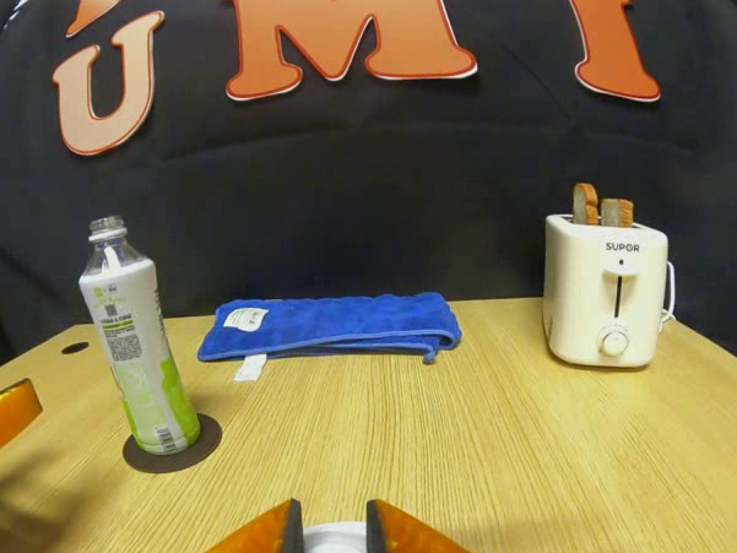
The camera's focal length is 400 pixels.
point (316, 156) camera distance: 579mm
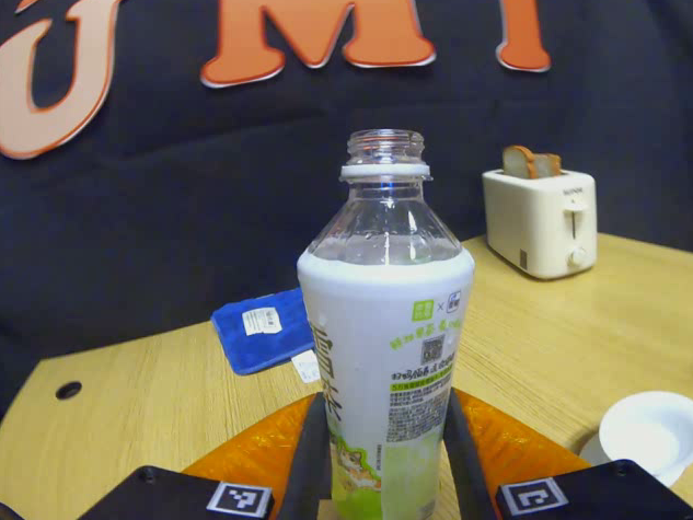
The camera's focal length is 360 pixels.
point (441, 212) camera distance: 556mm
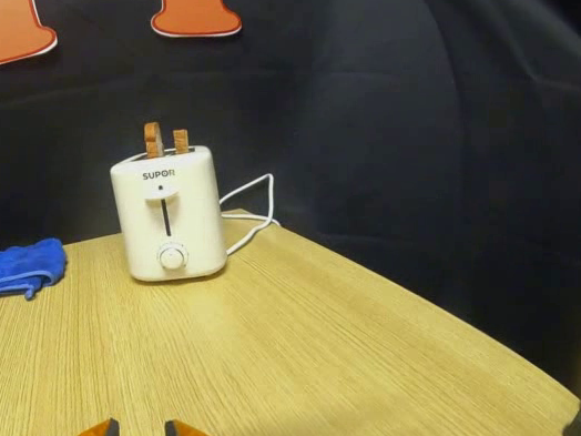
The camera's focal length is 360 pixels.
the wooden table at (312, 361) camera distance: 255mm
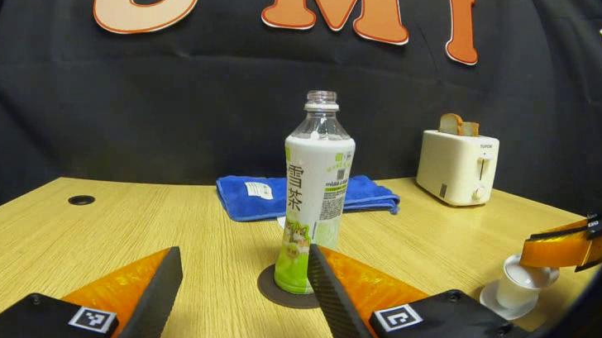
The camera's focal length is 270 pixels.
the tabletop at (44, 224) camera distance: 227mm
